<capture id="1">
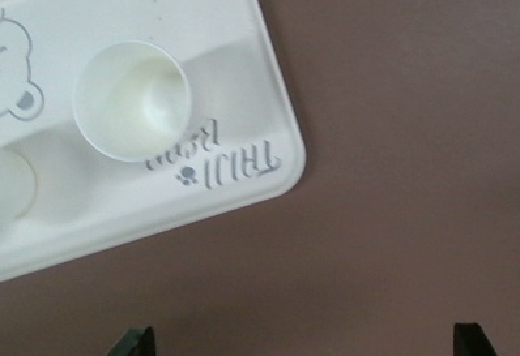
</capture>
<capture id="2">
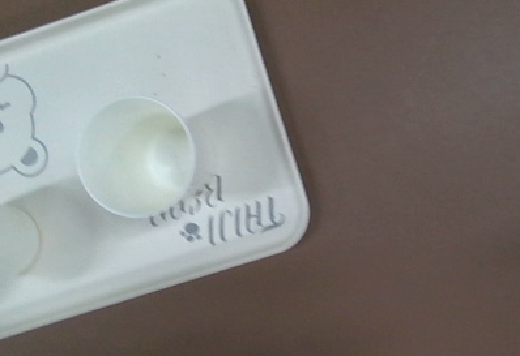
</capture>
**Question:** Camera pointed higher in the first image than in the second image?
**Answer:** No.

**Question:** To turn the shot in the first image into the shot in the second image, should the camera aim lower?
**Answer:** No.

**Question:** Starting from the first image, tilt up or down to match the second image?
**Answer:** Up.

